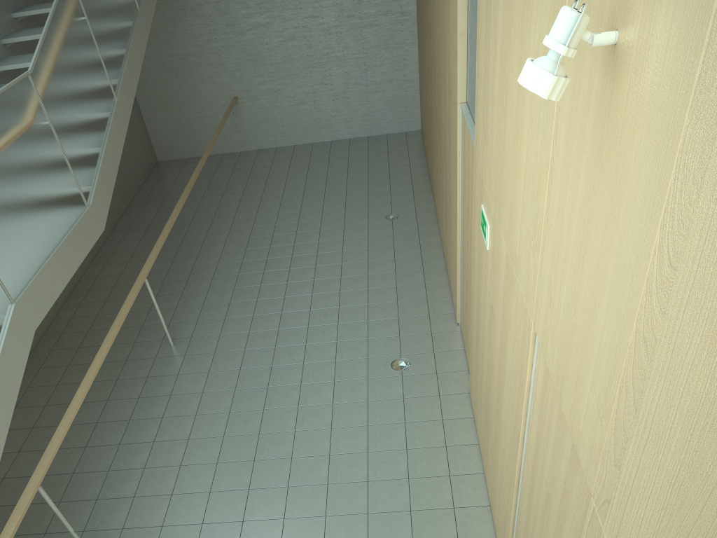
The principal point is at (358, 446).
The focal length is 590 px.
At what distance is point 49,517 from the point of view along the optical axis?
485cm

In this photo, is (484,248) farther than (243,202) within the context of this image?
No

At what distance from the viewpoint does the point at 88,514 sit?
482 cm

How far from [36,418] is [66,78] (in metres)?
2.99

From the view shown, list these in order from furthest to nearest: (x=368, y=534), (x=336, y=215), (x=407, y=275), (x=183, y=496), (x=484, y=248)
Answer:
(x=336, y=215), (x=407, y=275), (x=183, y=496), (x=368, y=534), (x=484, y=248)

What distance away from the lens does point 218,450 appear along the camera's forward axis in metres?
5.18

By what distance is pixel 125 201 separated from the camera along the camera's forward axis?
30.4 feet

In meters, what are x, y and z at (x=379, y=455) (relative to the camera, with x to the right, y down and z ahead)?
(0.18, 0.07, 4.91)

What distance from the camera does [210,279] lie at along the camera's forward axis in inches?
290

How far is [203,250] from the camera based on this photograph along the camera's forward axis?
7942 mm

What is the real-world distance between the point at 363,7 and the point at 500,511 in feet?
28.8

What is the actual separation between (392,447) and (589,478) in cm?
314

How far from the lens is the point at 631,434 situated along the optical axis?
58.2 inches

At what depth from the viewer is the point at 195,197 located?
30.4 feet

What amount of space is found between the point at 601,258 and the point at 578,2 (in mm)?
583

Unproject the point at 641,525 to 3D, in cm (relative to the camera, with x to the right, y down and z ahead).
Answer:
(69, 19, 146)

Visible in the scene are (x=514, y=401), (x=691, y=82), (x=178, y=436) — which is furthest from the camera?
(x=178, y=436)

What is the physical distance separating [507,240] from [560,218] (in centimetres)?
102

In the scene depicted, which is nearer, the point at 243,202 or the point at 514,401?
the point at 514,401

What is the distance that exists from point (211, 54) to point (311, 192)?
2995 millimetres

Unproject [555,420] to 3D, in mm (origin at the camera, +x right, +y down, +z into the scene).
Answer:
(784, -105, 2365)

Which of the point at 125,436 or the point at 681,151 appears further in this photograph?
the point at 125,436

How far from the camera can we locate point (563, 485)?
2.32m
